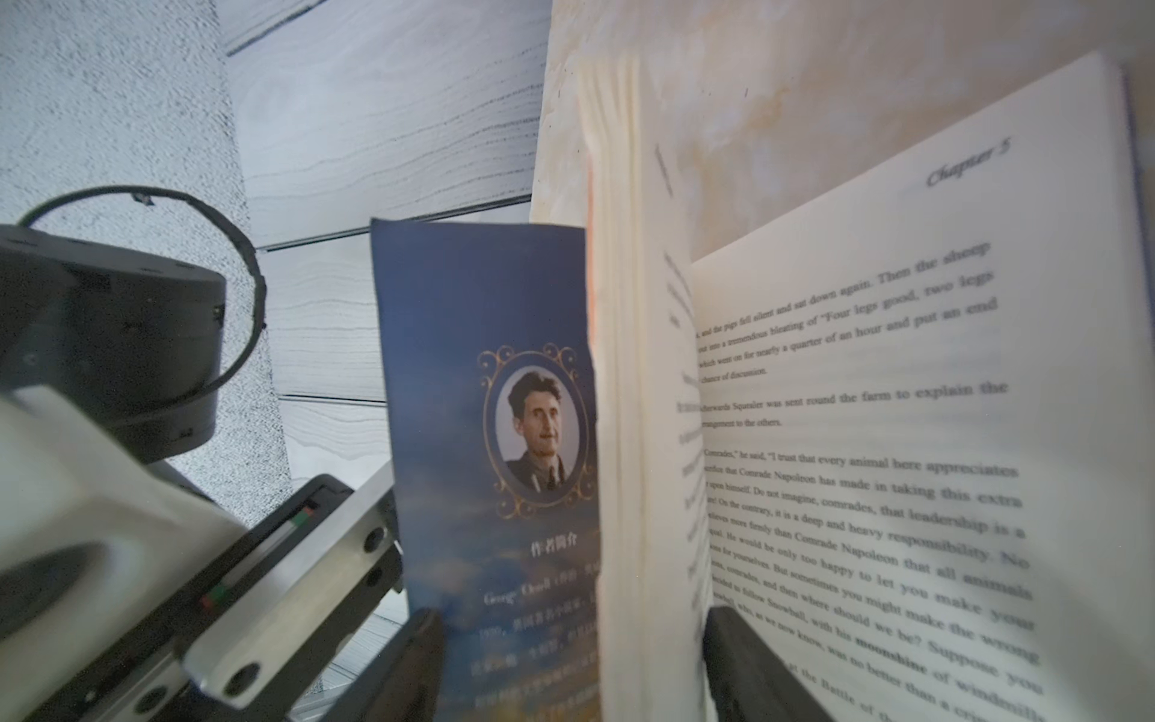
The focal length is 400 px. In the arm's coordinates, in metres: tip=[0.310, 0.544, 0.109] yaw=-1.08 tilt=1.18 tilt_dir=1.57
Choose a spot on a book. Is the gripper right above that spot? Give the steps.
Book: at (874, 438)
Spot straight below the gripper: (823, 545)
Gap right in the picture ≈ 0.016 m
Gap up in the picture ≈ 0.034 m
Picture right, in the arm's axes = (cos(yaw), sin(yaw)) = (cos(-1.08), sin(-1.08)) = (0.471, -0.882)
Picture up, in the arm's axes = (-sin(yaw), cos(yaw)) = (0.882, 0.471)
Move = gap right * picture right + gap up * picture up = 0.016 * (0.471, -0.882) + 0.034 * (0.882, 0.471) = (0.038, 0.002) m
New position = tip + move = (0.310, 0.544) + (0.038, 0.002) = (0.348, 0.546) m
Distance to move = sqrt(0.038^2 + 0.002^2) = 0.038 m
Lined up (within 0.02 m)? 0.038 >= 0.02, so no
